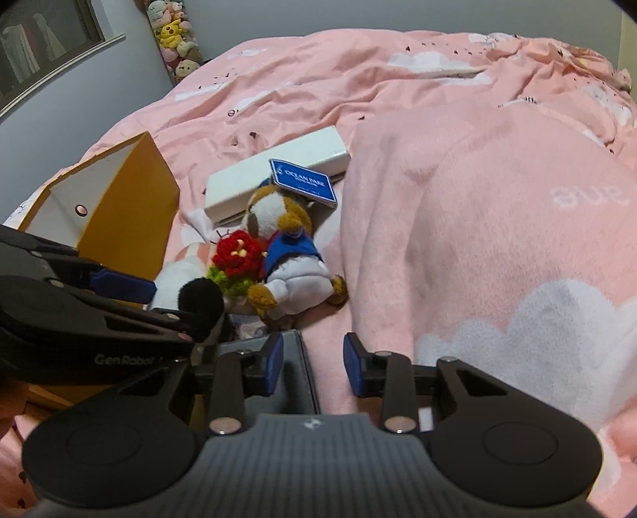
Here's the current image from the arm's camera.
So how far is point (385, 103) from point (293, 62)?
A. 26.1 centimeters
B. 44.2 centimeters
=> A
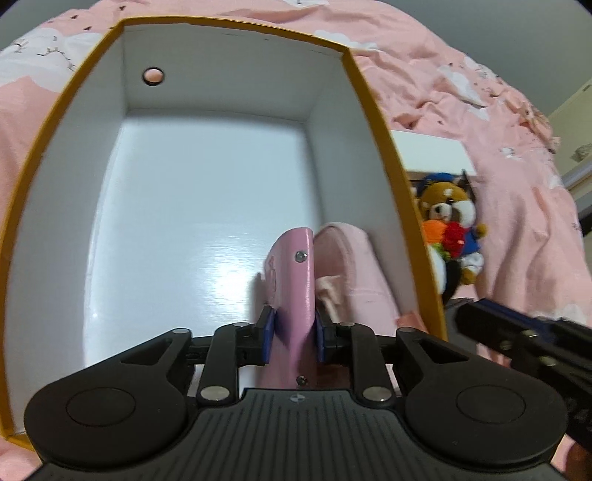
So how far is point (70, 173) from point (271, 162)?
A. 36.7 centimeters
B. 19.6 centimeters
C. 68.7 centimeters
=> B
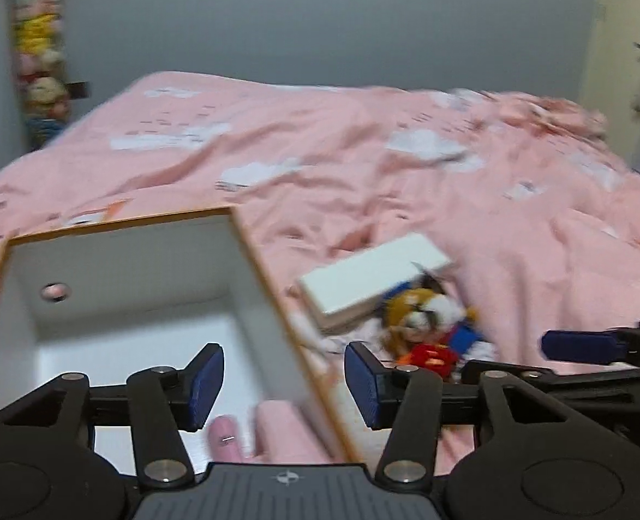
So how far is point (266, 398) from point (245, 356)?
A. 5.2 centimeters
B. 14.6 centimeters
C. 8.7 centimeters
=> A
